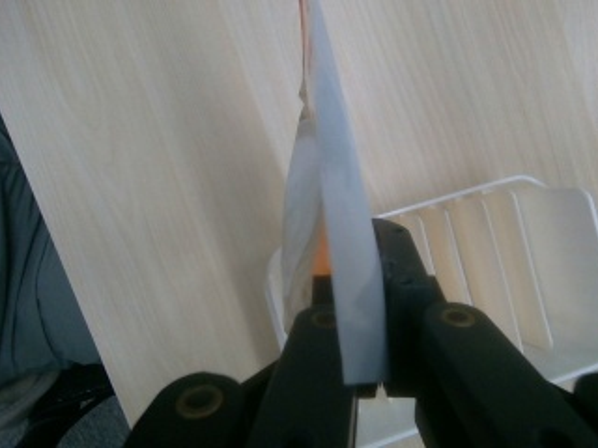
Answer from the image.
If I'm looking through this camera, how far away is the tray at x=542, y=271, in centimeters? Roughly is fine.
31 cm
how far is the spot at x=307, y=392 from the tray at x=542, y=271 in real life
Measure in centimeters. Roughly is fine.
32 cm
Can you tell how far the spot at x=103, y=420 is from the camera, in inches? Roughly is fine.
38 in
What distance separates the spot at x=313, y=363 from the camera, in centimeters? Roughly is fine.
6 cm
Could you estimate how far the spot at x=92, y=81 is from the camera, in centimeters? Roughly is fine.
34 cm
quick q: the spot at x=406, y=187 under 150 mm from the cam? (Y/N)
N
